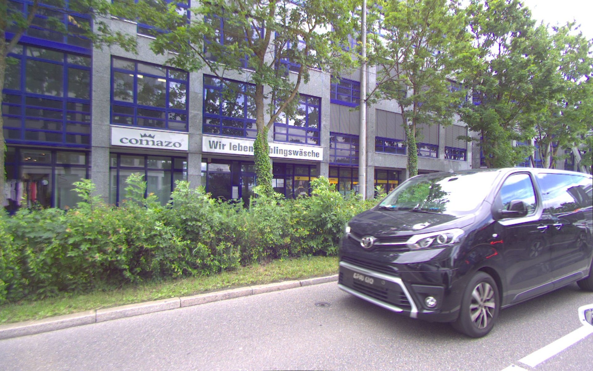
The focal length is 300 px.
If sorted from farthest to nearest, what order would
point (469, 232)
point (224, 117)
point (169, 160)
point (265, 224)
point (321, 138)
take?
point (321, 138)
point (169, 160)
point (224, 117)
point (265, 224)
point (469, 232)

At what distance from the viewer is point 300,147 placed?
17084mm

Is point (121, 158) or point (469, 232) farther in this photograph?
point (121, 158)

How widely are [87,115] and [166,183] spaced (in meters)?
4.95

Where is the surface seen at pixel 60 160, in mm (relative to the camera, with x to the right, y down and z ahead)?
(-11084, -1225, 14169)

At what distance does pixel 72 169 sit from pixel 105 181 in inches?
57.8

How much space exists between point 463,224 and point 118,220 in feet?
15.2

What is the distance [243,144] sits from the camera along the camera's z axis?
50.2 feet

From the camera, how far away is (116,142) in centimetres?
1255

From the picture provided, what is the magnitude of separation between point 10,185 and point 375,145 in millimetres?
19099

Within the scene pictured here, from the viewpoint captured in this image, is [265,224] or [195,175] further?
[195,175]

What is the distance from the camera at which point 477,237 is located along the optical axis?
346cm

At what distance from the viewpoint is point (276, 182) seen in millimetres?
19599

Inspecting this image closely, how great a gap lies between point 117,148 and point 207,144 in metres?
4.41

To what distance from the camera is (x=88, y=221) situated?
417cm

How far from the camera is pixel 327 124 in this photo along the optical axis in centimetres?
1826

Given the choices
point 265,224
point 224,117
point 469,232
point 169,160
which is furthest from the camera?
point 169,160

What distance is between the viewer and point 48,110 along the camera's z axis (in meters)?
12.1

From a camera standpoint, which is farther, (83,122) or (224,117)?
(224,117)

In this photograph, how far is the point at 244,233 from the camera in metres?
5.52

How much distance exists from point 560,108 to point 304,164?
61.7ft

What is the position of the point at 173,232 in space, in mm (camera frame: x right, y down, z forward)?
(-1986, 682, 4807)

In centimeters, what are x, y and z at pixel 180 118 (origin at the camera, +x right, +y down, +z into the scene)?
(-547, -308, 1411)
